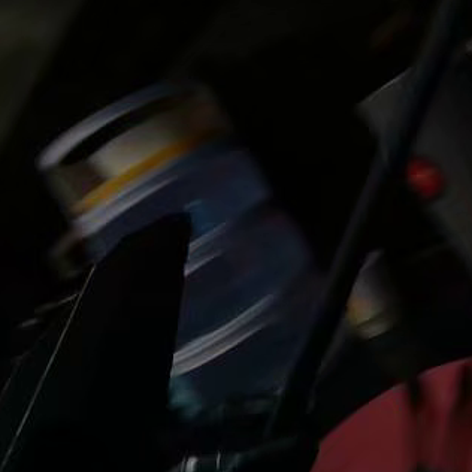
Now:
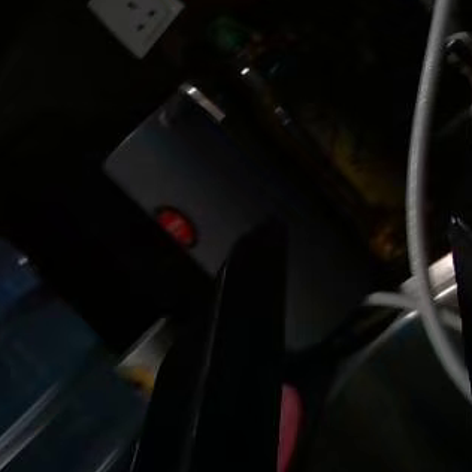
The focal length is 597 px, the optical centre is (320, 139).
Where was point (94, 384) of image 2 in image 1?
[307, 298]
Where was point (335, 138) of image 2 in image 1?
out of view
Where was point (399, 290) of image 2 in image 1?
out of view
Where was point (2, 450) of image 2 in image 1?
[227, 336]
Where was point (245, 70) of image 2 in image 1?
out of view
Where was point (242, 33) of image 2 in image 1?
out of view
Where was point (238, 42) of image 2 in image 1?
out of view
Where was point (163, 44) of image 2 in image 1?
out of view
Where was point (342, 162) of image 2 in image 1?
out of view
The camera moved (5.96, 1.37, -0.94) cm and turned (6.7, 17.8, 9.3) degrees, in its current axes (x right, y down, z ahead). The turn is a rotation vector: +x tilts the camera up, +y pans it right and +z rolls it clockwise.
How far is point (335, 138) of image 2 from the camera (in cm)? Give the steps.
In image 1: out of view, so can't triangulate
Depth: about 50.6 cm
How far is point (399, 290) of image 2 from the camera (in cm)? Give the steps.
In image 1: out of view, so can't triangulate
Depth: about 49.7 cm
